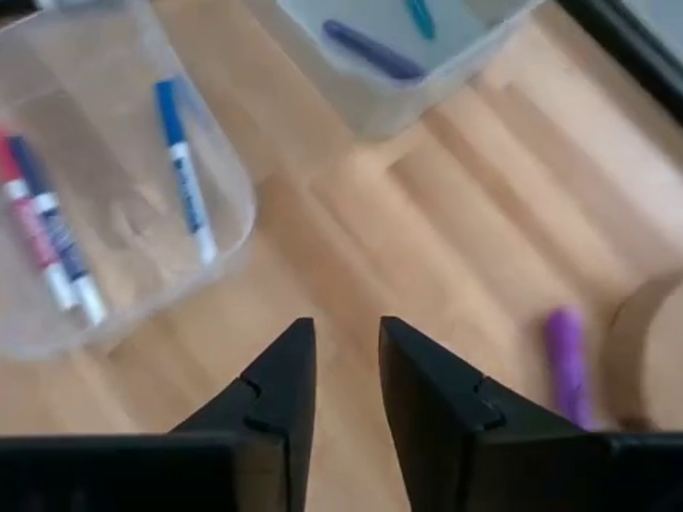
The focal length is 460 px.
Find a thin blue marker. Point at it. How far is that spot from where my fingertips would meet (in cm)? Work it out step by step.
Where the fingertips would meet: pixel (352, 335), depth ~ 10.9 cm
Thin blue marker: pixel (179, 154), depth ~ 29.5 cm
Ahead = object depth - fingertip depth = 29.5 - 10.9 = 18.6 cm
Right of the fingertips ~ -9.2 cm
Down from the fingertips ~ -8.4 cm
Straight-line distance = sqrt(ahead**2 + right**2 + down**2) = sqrt(18.6**2 + (-9.2)**2 + (-8.4)**2) = 22.4 cm
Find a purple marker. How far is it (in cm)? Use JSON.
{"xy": [562, 324], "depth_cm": 27.9}
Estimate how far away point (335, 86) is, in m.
0.282
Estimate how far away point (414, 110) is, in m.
0.288
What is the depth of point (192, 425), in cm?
6.1
